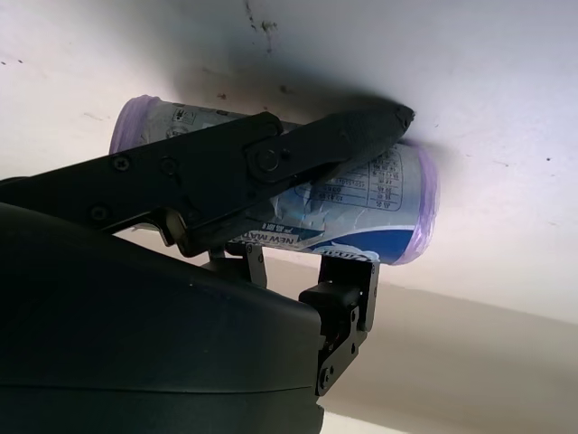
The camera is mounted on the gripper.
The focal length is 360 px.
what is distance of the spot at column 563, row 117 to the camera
11.0 cm.
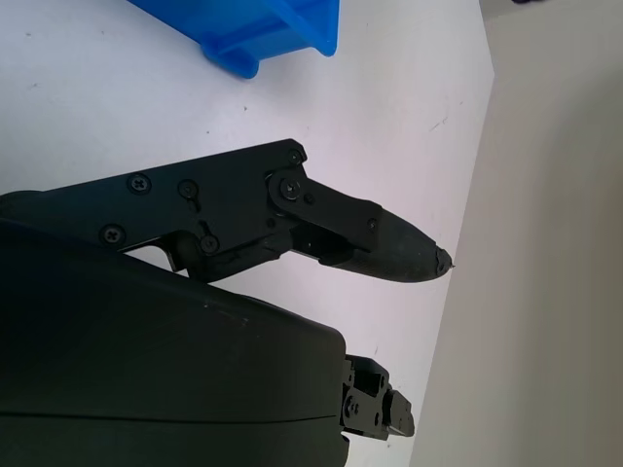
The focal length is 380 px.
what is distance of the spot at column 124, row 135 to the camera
20.2 cm.
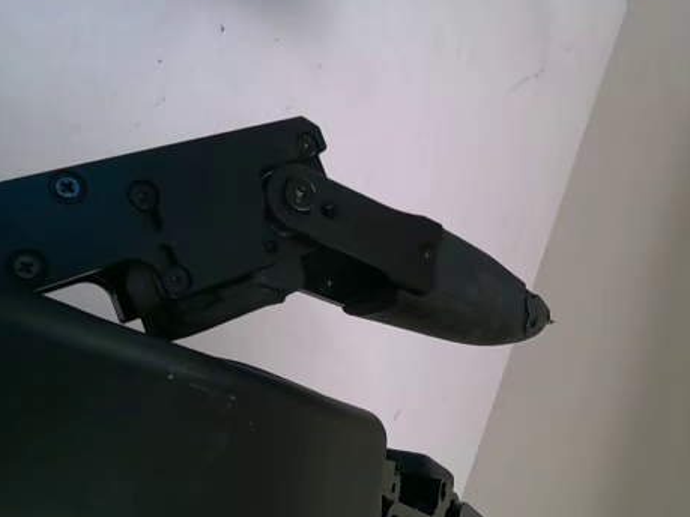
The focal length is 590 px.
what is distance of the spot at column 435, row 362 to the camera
49.5 cm.
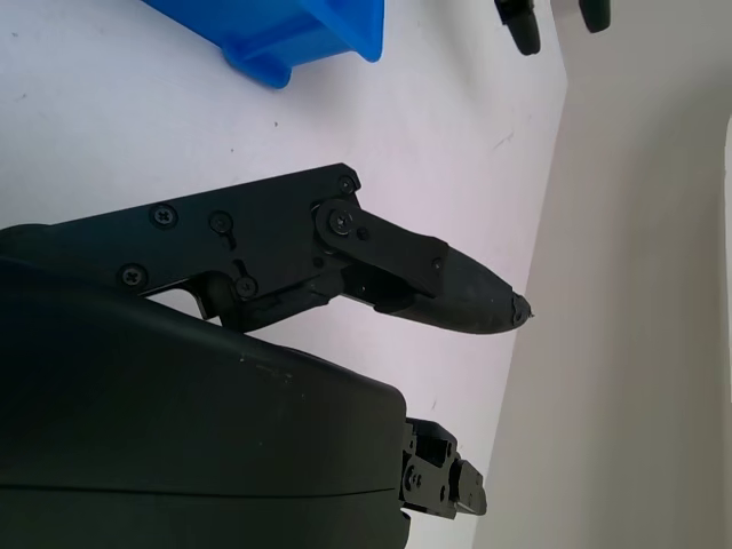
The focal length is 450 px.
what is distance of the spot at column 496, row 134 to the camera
55.2 cm.
